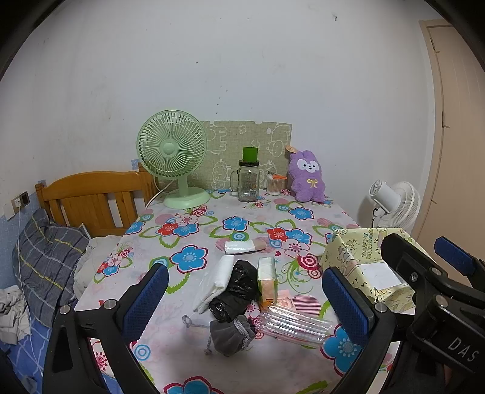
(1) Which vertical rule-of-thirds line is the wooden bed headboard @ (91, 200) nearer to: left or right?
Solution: Left.
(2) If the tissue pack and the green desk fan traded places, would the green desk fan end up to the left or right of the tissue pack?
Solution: Right.
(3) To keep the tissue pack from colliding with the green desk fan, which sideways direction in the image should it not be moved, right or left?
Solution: Left.
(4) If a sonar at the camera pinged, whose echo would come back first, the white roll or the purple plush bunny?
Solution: The white roll.
